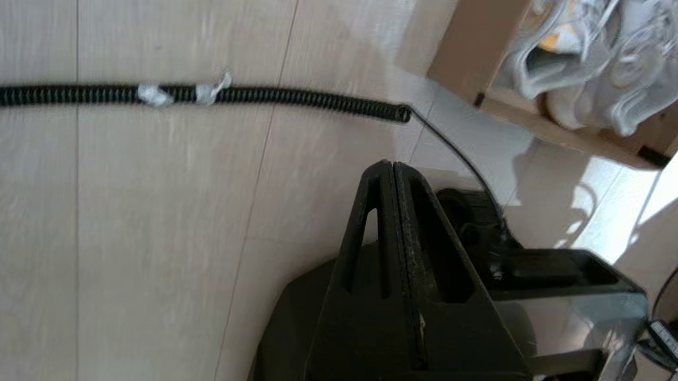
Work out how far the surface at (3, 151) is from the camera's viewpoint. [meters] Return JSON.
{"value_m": 0.473}
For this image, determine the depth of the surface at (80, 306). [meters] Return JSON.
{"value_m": 0.594}
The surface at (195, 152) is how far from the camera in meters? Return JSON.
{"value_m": 0.524}
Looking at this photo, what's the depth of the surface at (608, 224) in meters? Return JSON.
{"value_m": 0.777}
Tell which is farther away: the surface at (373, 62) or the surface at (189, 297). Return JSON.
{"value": "surface at (189, 297)"}
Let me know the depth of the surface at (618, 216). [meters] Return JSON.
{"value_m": 0.775}
